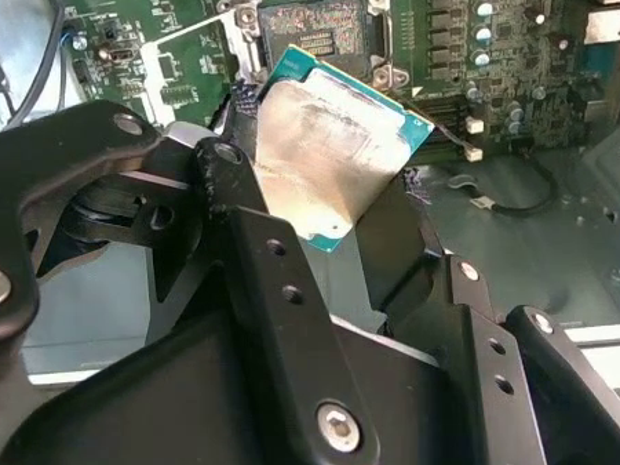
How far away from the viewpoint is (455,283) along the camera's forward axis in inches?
4.52

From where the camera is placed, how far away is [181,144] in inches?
4.54

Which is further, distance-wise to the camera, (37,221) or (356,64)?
(356,64)

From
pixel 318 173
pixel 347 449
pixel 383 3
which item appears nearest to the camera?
pixel 347 449

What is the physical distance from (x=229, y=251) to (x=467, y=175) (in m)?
0.284

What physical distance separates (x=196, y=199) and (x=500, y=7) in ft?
0.837

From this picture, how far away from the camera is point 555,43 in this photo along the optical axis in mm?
299

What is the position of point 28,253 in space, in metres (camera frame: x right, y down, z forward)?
(-0.035, 0.003, 0.066)

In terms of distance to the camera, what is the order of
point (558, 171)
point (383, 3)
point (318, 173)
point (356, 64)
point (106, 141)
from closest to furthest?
point (106, 141) → point (318, 173) → point (383, 3) → point (356, 64) → point (558, 171)

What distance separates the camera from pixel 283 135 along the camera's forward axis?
0.141 m

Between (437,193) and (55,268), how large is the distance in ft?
0.927

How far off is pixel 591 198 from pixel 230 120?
235mm

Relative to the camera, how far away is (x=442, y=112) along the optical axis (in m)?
0.332

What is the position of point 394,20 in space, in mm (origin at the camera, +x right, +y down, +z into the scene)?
(47, -117, 296)

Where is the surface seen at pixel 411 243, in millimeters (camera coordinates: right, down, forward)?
(24, 2, 132)

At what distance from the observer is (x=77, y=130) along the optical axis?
90 mm

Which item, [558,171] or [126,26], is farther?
[558,171]

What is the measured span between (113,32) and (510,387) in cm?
28.4

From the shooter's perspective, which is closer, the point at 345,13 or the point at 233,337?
the point at 233,337

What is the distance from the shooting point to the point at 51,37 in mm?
269

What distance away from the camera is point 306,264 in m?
0.088

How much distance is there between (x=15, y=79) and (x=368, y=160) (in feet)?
0.920

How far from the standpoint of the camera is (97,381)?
0.063 metres
